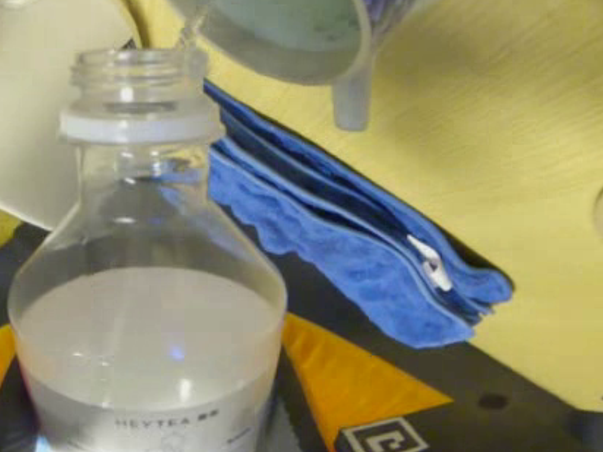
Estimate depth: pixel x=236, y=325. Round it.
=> ~9 centimetres
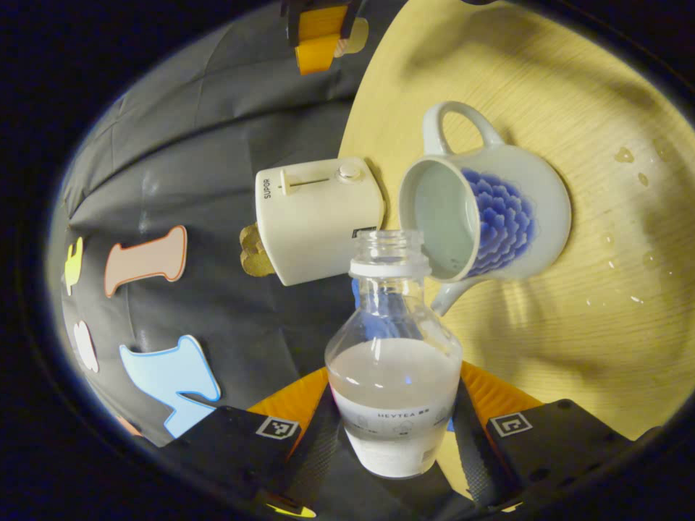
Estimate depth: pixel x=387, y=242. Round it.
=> ~9 centimetres
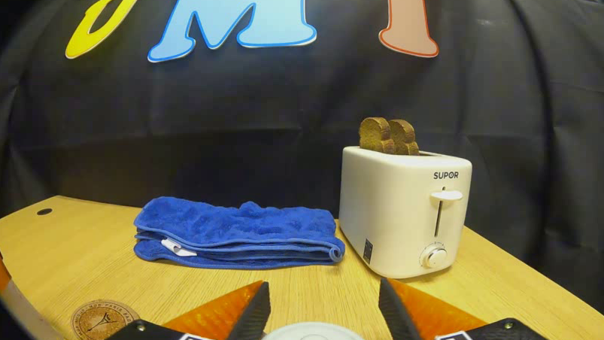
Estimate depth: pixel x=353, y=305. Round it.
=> ~21 centimetres
